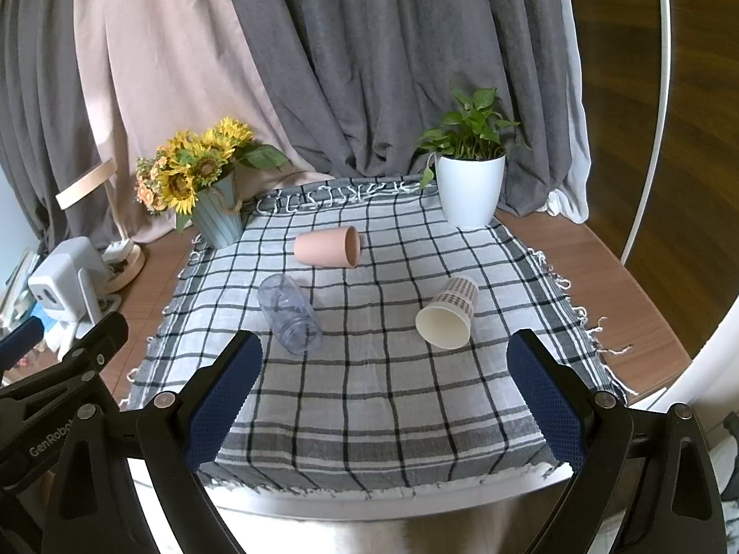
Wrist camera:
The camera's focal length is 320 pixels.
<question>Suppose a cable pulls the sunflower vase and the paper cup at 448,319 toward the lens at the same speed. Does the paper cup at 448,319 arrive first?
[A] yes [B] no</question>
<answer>A</answer>
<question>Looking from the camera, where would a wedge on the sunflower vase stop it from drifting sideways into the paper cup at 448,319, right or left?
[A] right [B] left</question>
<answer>A</answer>
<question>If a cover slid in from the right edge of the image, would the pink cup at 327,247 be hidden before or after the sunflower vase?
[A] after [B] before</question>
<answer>B</answer>
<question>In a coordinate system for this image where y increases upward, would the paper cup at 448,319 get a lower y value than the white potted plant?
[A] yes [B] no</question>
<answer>A</answer>
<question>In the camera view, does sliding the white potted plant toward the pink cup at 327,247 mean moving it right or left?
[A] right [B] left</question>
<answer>B</answer>
